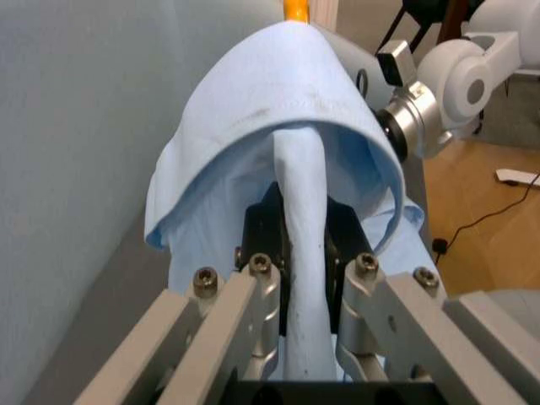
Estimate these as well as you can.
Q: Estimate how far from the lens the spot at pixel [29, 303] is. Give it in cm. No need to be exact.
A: about 41 cm
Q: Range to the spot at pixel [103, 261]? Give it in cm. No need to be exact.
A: about 54 cm
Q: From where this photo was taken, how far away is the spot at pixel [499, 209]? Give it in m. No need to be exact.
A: about 1.09 m
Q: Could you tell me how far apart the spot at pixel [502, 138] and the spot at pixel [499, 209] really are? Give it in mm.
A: about 437 mm
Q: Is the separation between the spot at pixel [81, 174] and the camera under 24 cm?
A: no
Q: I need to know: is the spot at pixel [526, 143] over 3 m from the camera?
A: no
